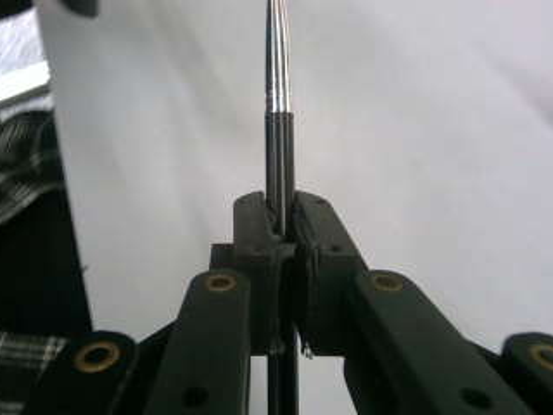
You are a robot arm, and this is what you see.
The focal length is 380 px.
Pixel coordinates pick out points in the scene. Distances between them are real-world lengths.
| the point at <268, 336> → the point at <491, 94> length | 227 millimetres |
| the point at <108, 116> to the point at <368, 123> straight line | 167 millimetres |
| viewer distance to the point at <368, 123> | 232 millimetres |
| the point at <268, 336> camera range | 81 millimetres |
